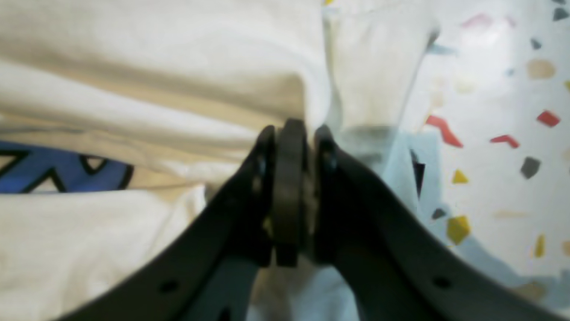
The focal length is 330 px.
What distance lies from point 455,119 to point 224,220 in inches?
5.33

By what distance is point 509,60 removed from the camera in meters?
0.161

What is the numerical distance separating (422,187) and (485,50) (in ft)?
0.260

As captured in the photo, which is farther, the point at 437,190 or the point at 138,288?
the point at 437,190

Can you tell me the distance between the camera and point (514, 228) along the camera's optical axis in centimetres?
14.9

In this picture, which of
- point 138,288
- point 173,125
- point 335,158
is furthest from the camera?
point 173,125

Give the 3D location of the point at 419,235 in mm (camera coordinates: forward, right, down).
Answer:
(67, 28, 16)

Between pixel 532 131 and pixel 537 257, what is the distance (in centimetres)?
6.0

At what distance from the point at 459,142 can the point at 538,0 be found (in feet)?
0.290

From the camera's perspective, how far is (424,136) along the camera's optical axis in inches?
6.37

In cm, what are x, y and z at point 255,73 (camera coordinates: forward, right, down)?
(12.2, -1.1, -3.2)

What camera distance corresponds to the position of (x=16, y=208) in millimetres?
143

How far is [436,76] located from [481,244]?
85 mm

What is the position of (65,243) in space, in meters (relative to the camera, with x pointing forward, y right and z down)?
(0.139, -0.089, 0.034)

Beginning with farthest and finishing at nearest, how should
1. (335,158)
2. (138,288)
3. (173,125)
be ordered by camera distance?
1. (173,125)
2. (335,158)
3. (138,288)

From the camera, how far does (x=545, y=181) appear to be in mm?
151

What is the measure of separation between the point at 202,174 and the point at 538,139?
0.159m

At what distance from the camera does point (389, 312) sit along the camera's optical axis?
0.216ft

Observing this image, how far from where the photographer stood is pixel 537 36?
6.35 inches

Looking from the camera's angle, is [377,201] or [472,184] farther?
[472,184]

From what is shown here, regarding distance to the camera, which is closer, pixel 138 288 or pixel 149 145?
pixel 138 288

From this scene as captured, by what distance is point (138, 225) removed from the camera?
0.455 feet

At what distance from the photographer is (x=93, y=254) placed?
0.137 meters
